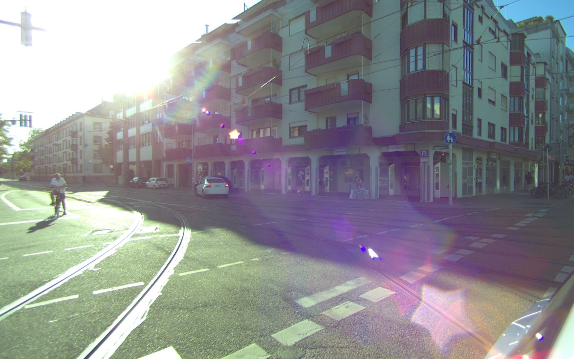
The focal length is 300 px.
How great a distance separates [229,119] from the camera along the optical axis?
3011 cm

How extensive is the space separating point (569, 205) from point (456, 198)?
5.08 meters

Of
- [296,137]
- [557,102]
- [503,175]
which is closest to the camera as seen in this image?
[296,137]

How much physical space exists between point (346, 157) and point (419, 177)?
20.0ft

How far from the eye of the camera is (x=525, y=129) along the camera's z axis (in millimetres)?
28073

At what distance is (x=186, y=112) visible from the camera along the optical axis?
36420 millimetres

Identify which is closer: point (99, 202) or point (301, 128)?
point (99, 202)

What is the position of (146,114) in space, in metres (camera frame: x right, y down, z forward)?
(-20.88, -9.12, 45.51)

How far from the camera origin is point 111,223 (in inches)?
392

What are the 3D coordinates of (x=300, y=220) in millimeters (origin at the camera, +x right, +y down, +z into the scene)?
(607, 1465, 10165)

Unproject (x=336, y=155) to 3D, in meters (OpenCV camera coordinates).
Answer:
(3.98, -1.51, 22.24)

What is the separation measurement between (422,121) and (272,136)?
11.7 meters

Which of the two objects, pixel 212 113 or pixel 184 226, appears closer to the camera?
pixel 184 226

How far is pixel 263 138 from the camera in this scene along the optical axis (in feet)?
81.2

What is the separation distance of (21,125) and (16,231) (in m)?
22.4

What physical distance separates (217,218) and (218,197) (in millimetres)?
11228

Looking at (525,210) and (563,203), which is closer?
(525,210)

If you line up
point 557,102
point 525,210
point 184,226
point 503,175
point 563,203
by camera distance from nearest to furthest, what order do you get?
1. point 184,226
2. point 525,210
3. point 563,203
4. point 503,175
5. point 557,102

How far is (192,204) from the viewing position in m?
16.5

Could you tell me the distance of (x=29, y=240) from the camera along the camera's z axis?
7.62 metres

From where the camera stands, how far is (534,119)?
3342 centimetres

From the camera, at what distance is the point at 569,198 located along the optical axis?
18.9 meters

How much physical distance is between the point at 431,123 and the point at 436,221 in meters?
8.72
